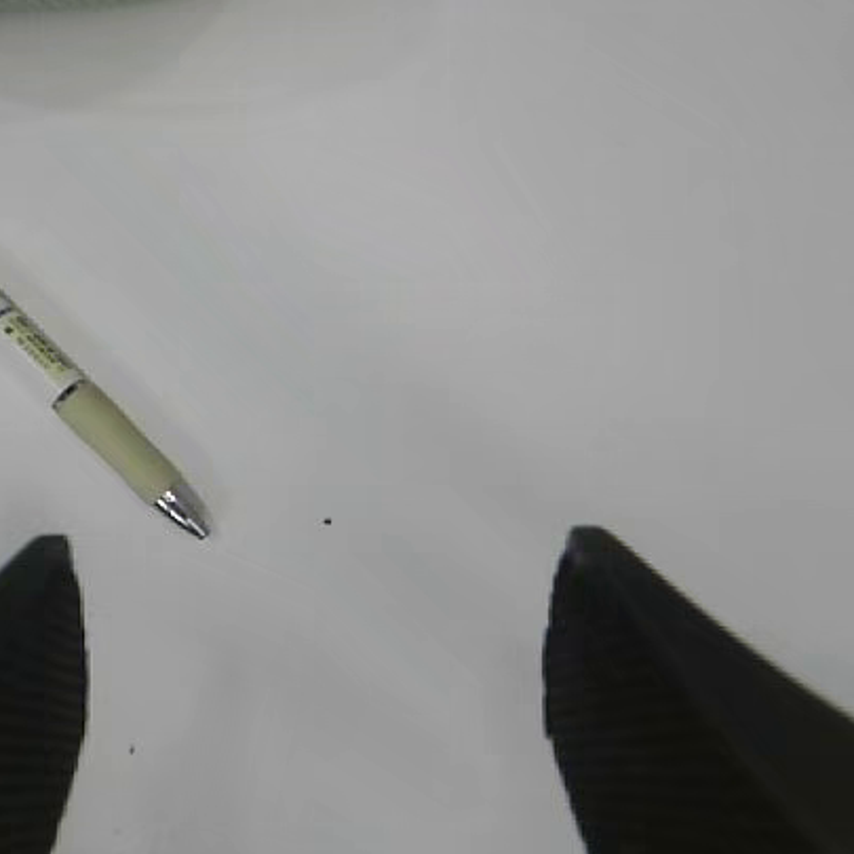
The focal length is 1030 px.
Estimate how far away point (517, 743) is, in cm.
27.6
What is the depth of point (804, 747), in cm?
7.5
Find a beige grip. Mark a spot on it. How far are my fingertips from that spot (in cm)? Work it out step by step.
Where the fingertips would meet: at (309, 562), depth ~ 12.1 cm
Beige grip: at (87, 410), depth ~ 28.1 cm
Forward = object depth - fingertip depth = 28.1 - 12.1 = 16.0 cm
Right of the fingertips ~ -6.2 cm
Down from the fingertips ~ -0.8 cm
Total distance = sqrt(forward**2 + right**2 + down**2) = sqrt(16.0**2 + (-6.2)**2 + (-0.8)**2) = 17.2 cm
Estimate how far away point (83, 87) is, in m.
0.303
